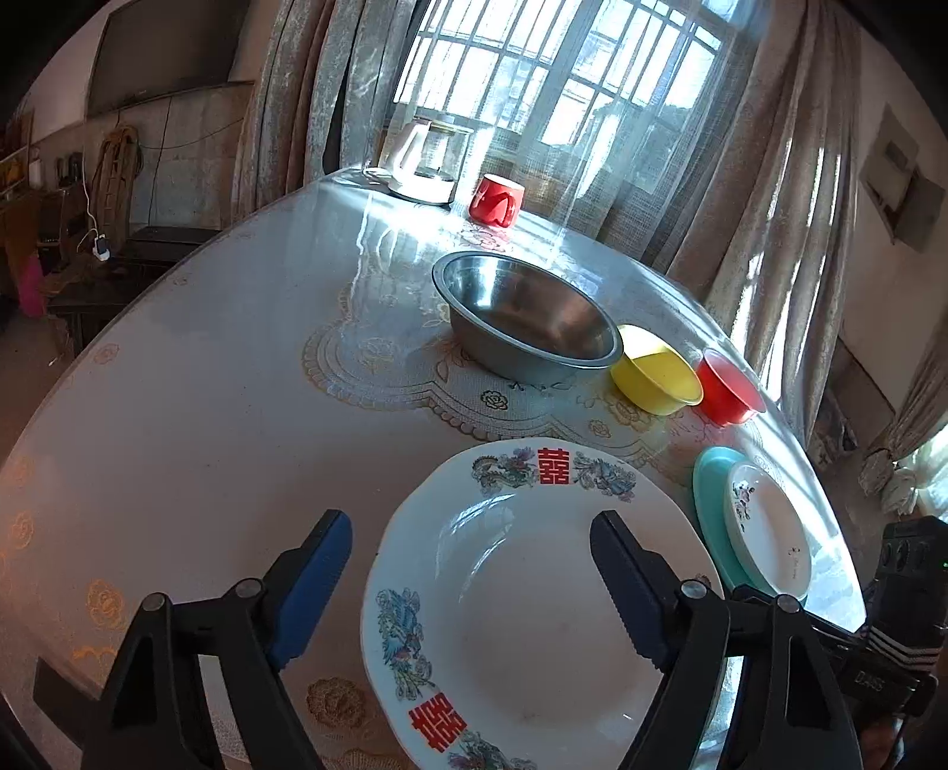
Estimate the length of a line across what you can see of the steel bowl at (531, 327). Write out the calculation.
Real span: about 15.2 cm
Edge pixels: (432, 277), (610, 366)
Apparent span = sqrt((610 - 432)^2 + (366 - 277)^2) = 199 px
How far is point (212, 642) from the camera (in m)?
0.05
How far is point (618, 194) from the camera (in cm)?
96.7
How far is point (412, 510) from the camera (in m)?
0.15
